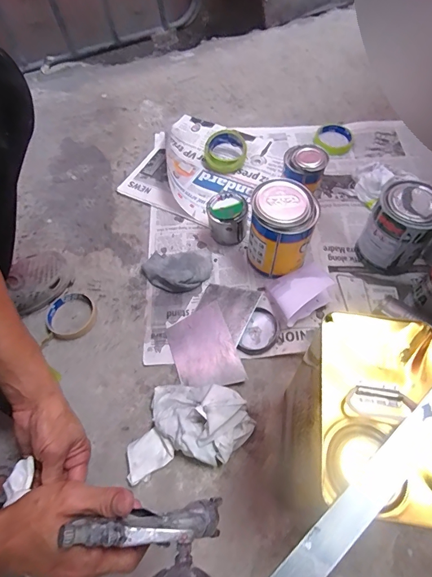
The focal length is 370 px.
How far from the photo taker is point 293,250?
600mm

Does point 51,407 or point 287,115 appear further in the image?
point 287,115

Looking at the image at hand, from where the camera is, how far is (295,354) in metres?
0.576

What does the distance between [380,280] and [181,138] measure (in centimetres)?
54.1

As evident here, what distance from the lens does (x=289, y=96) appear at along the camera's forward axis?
0.949 m

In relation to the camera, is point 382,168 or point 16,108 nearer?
point 16,108

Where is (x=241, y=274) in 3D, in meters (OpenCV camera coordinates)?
(0.046, -0.025, 0.655)

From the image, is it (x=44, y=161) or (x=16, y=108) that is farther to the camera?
(x=44, y=161)

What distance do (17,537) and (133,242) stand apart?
512 mm

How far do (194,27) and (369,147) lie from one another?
908mm

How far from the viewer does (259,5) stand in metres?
1.128

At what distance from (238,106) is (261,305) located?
0.580m

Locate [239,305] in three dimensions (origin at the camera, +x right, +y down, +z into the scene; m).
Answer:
(0.040, 0.029, 0.611)

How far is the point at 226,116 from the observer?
89.9 centimetres

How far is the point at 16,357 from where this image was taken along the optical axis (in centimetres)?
39.4

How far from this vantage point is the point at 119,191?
0.776 m

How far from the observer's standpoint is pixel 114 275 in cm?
67.7

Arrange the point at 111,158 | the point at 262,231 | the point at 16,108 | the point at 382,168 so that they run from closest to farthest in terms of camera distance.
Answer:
the point at 16,108
the point at 262,231
the point at 382,168
the point at 111,158

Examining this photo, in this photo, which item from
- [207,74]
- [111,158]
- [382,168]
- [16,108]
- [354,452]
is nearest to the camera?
[354,452]

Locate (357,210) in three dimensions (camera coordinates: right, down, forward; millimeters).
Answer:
(283, -155, 731)

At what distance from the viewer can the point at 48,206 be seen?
0.765 meters

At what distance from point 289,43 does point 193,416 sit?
3.554 feet

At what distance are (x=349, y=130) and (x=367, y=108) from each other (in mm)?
128
